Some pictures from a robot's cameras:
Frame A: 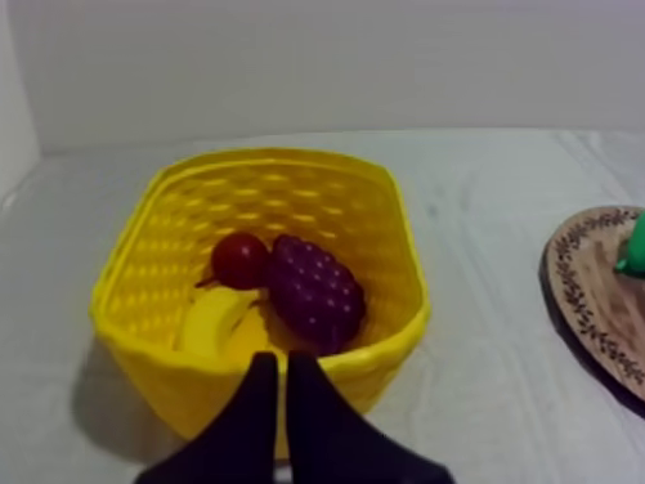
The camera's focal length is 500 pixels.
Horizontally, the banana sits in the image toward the left.
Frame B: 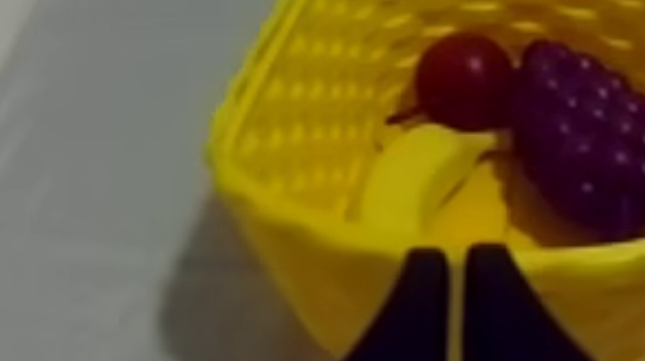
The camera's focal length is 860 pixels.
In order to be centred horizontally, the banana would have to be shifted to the left.
